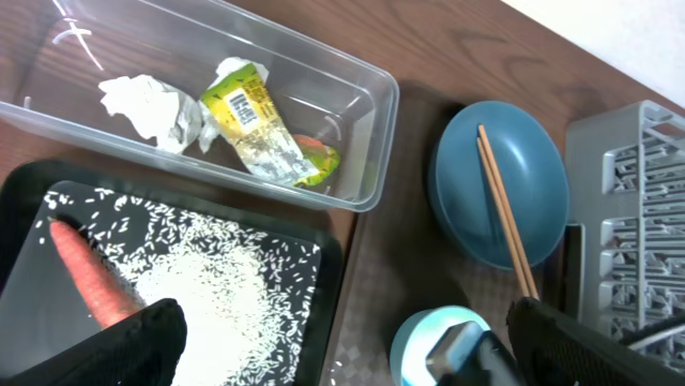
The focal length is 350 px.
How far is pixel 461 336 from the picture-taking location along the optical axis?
0.715 ft

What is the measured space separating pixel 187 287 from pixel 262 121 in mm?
166

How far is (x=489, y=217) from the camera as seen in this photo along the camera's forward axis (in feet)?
1.47

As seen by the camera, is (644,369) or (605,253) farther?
(605,253)

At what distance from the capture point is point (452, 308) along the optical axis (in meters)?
0.35

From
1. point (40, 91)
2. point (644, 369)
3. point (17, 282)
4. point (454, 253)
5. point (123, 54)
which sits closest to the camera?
point (644, 369)

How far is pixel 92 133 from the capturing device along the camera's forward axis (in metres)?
0.24

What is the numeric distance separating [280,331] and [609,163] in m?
0.47

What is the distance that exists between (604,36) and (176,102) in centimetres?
64.2

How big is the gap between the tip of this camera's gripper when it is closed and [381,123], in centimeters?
24.7

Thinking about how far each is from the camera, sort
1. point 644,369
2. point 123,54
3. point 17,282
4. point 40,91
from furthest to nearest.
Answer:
1. point 123,54
2. point 40,91
3. point 17,282
4. point 644,369

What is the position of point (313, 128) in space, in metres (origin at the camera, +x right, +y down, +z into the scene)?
(-0.035, -0.072, 0.386)

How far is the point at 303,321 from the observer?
34.8cm

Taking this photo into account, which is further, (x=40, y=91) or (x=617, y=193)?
(x=617, y=193)

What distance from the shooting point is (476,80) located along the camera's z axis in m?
0.49

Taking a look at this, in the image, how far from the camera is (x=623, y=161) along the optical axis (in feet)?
1.48

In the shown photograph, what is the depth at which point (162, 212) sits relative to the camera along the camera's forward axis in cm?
31.8

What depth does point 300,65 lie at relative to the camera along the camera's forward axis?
0.33 metres

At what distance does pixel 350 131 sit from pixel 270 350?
0.24m

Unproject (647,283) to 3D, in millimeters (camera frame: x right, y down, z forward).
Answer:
(362, 108, 412)

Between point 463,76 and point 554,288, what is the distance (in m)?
0.32

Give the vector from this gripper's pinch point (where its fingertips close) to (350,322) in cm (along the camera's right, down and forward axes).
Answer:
(0.7, 10.1, 27.0)

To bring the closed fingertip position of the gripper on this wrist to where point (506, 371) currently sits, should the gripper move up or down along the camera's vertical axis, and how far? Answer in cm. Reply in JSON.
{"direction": "down", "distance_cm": 7.4}

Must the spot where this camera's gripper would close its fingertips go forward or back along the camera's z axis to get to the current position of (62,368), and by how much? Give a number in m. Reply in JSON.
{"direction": "back", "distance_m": 0.037}

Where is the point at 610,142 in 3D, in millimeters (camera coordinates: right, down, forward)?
(362, -70, 469)

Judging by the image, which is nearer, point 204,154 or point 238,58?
point 238,58

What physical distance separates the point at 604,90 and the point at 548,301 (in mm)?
381
